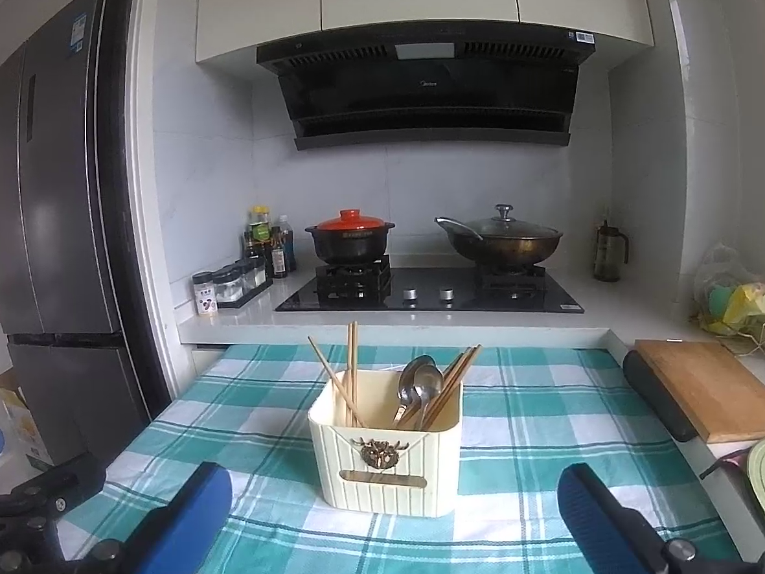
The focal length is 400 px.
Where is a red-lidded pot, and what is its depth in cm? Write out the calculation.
Location: (348, 239)
Endpoints: (313, 239), (388, 234)
Apparent size = √((388 - 313)² + (239 - 234)²) = 75 px
True size ≈ 20.7 cm
Distance from the camera = focal length · true size / apparent size = 400 · 20.7 / 75 = 110.4 cm
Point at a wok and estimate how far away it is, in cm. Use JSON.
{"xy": [504, 242], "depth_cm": 91.6}
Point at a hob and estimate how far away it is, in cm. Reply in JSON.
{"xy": [433, 291], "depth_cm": 105.8}
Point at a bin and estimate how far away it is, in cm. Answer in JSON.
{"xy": [384, 456], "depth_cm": 39.9}
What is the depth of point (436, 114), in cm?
107.3
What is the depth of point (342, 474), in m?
0.425
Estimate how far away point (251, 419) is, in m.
0.634
